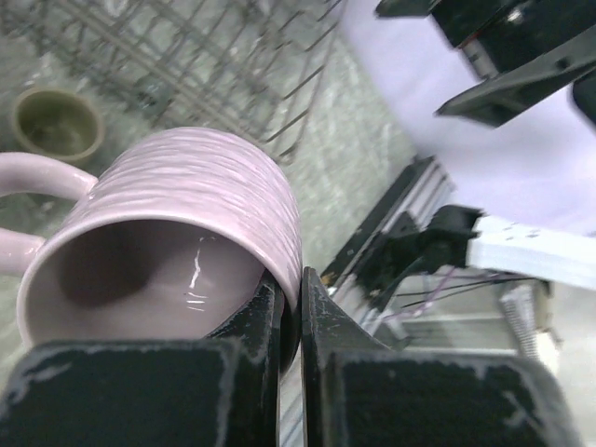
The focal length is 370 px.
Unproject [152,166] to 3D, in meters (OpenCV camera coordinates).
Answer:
(-0.048, -0.020, 0.121)

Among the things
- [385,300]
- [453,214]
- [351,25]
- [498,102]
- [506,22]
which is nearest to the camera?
[498,102]

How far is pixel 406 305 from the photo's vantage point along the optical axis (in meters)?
0.604

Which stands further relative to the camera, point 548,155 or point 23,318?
point 548,155

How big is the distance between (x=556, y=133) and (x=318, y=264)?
485 mm

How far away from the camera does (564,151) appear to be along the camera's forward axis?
2.074ft

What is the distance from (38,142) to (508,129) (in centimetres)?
71.8

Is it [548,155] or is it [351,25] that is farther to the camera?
[351,25]

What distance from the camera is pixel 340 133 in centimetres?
61.0

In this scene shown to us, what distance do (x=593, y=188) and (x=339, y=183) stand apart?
463 mm

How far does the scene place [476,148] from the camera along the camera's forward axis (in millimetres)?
719

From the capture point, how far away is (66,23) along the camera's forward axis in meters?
0.374

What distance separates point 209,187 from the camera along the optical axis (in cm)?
11.3

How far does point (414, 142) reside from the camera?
30.37 inches

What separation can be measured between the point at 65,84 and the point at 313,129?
332mm

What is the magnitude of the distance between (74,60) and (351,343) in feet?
1.404

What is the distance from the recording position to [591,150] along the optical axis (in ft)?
2.000

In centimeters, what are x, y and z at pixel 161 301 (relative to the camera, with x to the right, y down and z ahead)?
(-6.5, 3.6, 17.4)

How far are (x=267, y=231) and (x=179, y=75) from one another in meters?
0.397

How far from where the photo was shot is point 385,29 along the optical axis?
0.686 metres

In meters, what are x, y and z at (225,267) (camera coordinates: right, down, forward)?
(-0.037, 0.021, 0.188)

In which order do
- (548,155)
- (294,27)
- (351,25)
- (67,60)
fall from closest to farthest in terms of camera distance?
1. (67,60)
2. (294,27)
3. (548,155)
4. (351,25)

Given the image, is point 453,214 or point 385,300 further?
point 385,300
